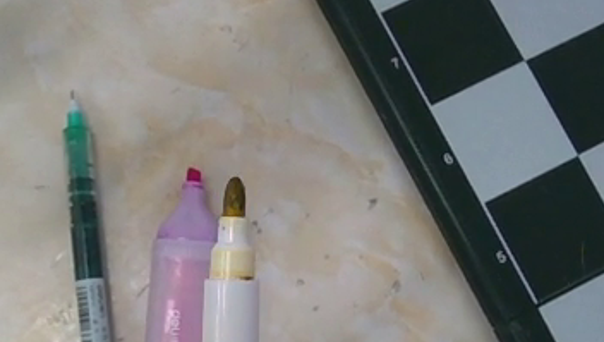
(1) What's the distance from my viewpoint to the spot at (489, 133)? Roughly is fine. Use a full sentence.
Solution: The distance from the camera to the spot at (489, 133) is 10 in.
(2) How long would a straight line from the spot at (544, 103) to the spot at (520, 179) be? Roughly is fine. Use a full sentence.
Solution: Between the spot at (544, 103) and the spot at (520, 179), the distance is 1 in.
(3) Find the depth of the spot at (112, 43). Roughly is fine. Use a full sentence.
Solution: The depth of the spot at (112, 43) is 10 in.
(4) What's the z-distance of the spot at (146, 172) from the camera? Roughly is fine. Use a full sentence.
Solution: Relative to the camera, the spot at (146, 172) sits at a depth of 10 in.
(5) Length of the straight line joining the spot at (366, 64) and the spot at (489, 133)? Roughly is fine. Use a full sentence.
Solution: Measured in 3D, the distance from the spot at (366, 64) to the spot at (489, 133) is 2 in.
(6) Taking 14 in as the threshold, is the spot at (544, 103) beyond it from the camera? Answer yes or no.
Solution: no
